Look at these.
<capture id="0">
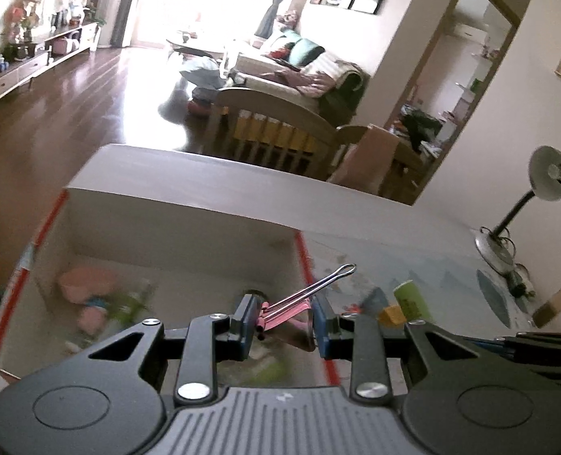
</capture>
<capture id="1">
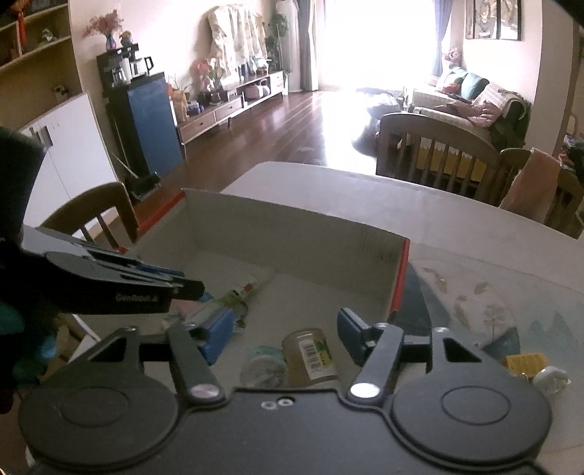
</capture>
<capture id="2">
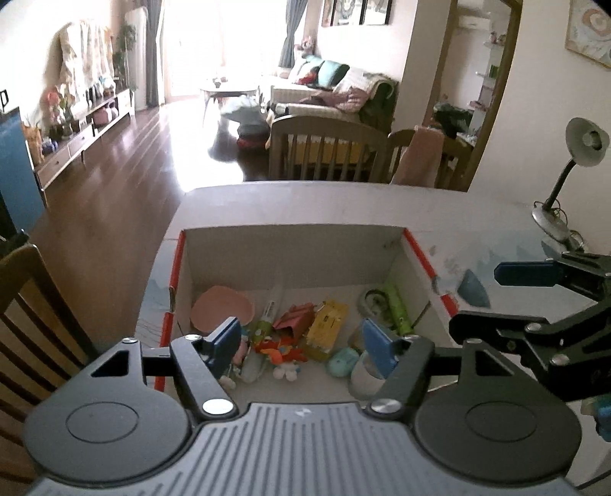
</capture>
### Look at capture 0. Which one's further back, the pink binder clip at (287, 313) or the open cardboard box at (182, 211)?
The open cardboard box.

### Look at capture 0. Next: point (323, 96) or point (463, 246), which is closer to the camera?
Point (463, 246).

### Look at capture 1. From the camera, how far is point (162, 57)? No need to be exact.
About 2010 millimeters.

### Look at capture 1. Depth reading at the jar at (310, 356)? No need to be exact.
About 232 millimeters.

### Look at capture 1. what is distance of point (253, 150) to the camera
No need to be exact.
About 2509 millimeters.

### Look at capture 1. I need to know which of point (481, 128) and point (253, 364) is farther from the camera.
Point (481, 128).

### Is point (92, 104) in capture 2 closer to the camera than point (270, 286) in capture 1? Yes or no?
No.

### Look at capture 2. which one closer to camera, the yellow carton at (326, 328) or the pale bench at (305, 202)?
The yellow carton.

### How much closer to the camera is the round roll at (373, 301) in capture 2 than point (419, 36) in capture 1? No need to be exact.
2605 millimeters.

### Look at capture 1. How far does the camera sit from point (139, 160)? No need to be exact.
About 1928 millimeters.

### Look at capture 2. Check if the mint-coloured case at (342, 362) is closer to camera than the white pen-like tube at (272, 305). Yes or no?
Yes.

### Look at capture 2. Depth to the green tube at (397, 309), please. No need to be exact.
About 356 millimeters.

